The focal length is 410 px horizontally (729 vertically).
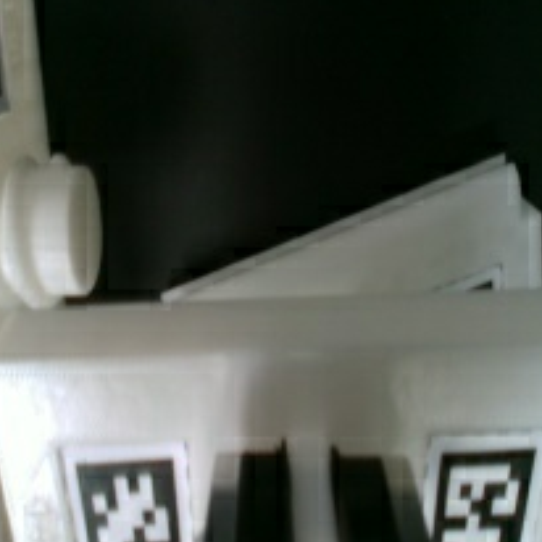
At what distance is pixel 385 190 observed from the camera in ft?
0.46

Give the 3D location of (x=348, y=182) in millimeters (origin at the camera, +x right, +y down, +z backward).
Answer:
(27, -17, -142)

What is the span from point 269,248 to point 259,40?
40mm

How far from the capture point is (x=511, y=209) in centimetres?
13.6

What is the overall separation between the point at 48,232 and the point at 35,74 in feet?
0.15

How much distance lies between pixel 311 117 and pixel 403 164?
0.03 meters

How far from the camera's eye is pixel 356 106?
137 mm

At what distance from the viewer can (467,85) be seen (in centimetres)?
13.4

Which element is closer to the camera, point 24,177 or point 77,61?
point 24,177

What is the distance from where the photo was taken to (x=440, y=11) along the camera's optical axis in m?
0.13

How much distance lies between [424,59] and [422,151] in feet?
0.06

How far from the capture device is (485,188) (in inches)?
5.32

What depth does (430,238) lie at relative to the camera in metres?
0.14

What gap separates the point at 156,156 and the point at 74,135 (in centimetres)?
2.8

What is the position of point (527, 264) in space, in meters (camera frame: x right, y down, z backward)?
(0.087, -0.001, -0.140)

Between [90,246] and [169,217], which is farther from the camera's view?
[169,217]

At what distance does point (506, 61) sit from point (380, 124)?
0.134 ft

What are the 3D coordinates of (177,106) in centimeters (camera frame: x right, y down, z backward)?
(-3.1, -3.1, -14.0)

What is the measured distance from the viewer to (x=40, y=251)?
110 mm

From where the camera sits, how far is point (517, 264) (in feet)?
0.46

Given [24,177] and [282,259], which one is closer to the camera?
[24,177]
